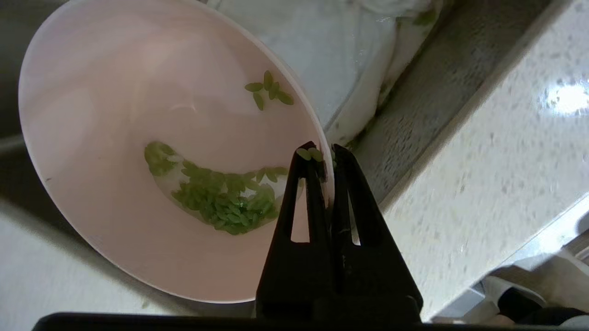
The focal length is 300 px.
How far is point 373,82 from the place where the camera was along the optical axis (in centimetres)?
39.4

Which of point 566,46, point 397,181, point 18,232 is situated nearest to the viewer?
point 566,46

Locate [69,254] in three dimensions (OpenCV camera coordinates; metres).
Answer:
(-0.259, 0.102, 0.335)

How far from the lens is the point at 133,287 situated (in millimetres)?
337

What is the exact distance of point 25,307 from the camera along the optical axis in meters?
0.357

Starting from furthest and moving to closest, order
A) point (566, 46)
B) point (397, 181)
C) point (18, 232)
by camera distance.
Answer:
point (18, 232) → point (397, 181) → point (566, 46)

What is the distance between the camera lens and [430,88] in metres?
0.284

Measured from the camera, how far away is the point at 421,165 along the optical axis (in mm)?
222

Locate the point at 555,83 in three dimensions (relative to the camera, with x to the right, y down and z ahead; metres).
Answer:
(0.167, -0.053, 0.190)

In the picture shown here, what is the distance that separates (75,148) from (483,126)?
250 millimetres

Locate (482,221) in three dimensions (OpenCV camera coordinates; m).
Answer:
(0.143, 0.043, 0.227)

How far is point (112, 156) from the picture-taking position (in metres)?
0.163

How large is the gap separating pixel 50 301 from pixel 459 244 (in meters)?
0.442

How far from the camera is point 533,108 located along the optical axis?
7.74 inches

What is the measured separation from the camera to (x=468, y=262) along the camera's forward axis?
24.0cm

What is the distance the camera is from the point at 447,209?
228 mm

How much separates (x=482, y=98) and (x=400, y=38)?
207 mm

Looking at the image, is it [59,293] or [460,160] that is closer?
[460,160]

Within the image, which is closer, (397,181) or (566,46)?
(566,46)

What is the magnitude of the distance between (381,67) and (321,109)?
0.311ft

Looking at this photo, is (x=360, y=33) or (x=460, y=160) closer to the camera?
(x=460, y=160)

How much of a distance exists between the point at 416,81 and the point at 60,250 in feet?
1.473

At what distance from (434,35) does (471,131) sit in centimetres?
21.4
